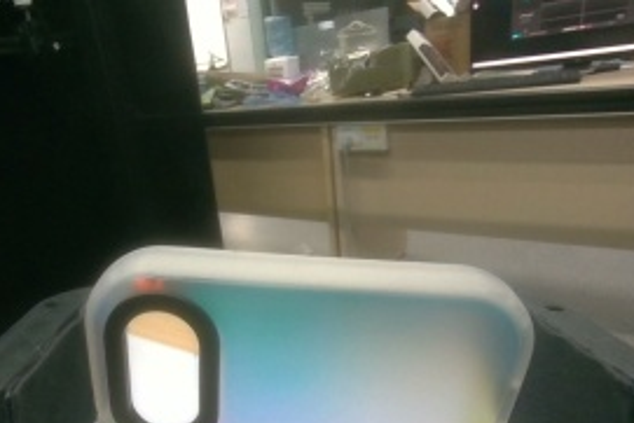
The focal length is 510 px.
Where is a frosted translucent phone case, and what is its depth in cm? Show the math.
Position in the image: (370, 356)
Edge pixels: (97, 404), (511, 404)
Apparent span = 511 − 97 = 414 px
True span ≈ 6.6 cm
Distance from the camera = focal length × true span / apparent span = 510 × 6.6 / 414 = 8.1 cm
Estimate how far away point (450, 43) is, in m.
1.68
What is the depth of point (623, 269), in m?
2.02
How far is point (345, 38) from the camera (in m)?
1.97
